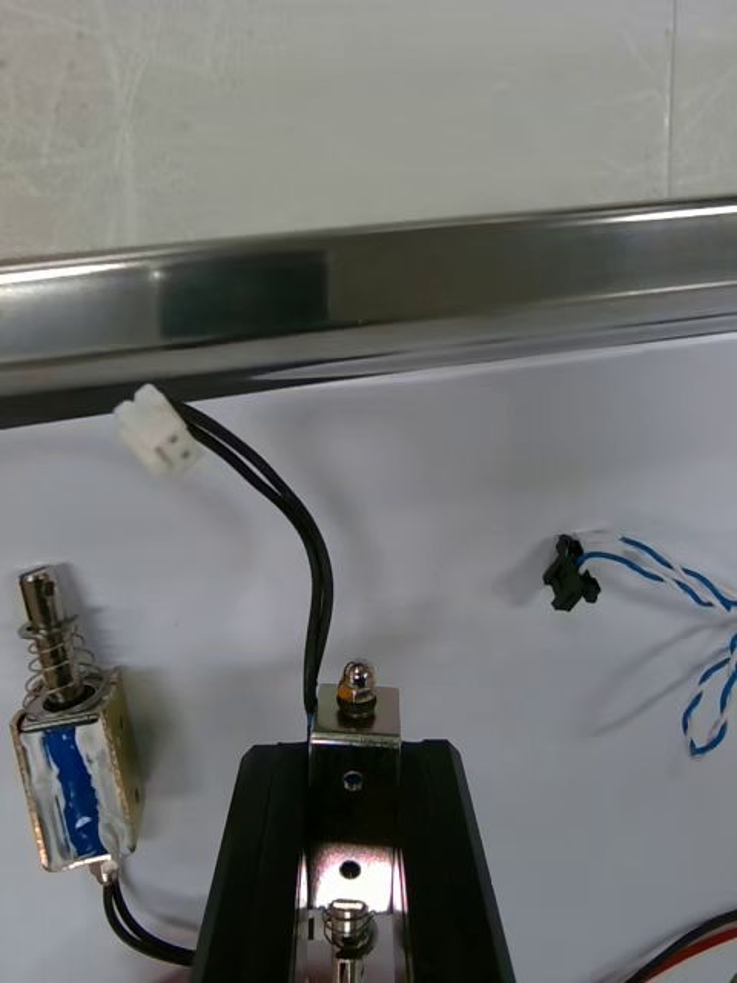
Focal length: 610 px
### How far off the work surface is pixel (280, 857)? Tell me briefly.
It's 4.3 cm up.

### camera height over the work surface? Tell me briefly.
It's 10.4 cm up.

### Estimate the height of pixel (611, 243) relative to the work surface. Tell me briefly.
It's 2.8 cm up.

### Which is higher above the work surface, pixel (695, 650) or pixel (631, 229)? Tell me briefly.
It's pixel (631, 229).

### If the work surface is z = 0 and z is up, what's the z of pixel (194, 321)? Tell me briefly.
It's 2.7 cm up.

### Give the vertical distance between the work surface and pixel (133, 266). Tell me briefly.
It's 2.7 cm up.

